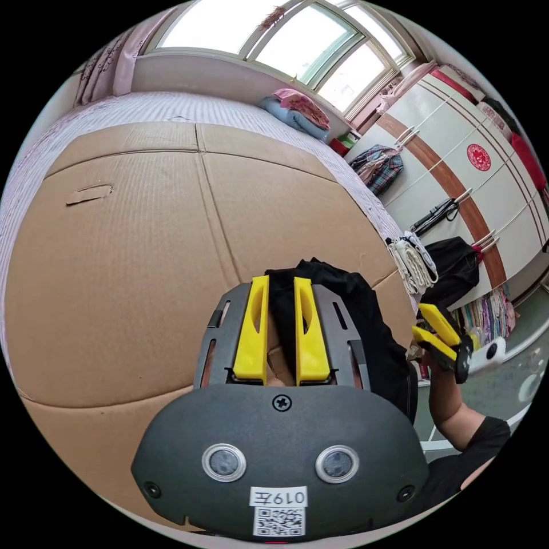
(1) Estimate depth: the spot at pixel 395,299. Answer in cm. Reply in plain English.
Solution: From the lens, the spot at pixel 395,299 is about 67.8 centimeters away.
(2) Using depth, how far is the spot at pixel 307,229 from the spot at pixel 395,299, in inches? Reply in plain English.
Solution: The spot at pixel 307,229 and the spot at pixel 395,299 are 22.9 inches apart.
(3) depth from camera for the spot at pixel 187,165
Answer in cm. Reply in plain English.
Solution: The spot at pixel 187,165 appears at a camera distance of 40.7 centimeters.
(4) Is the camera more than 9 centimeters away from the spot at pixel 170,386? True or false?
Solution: true
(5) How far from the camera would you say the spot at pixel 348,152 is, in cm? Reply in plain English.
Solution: From the viewpoint of this photo, the spot at pixel 348,152 is 235.4 centimeters away.
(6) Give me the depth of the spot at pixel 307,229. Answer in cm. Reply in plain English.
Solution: Seen from the camera, the spot at pixel 307,229 lies at a depth of 53.9 centimeters.
